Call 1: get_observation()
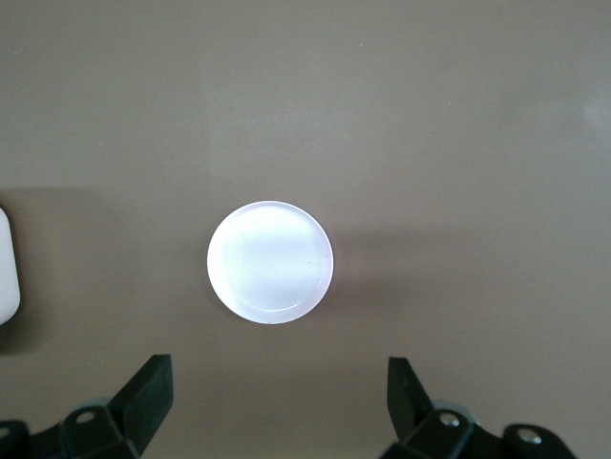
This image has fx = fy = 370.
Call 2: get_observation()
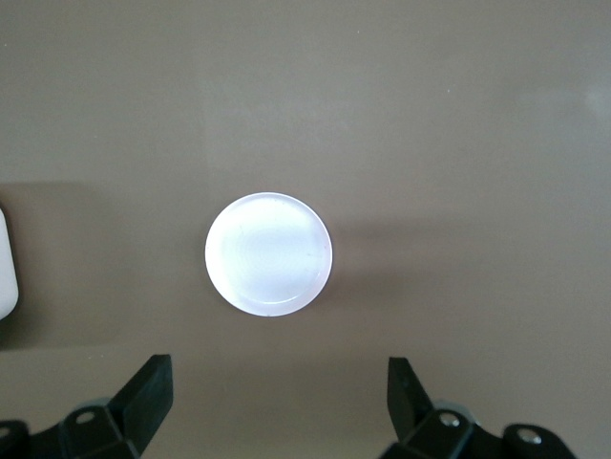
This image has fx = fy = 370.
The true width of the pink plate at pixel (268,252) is 187 mm.
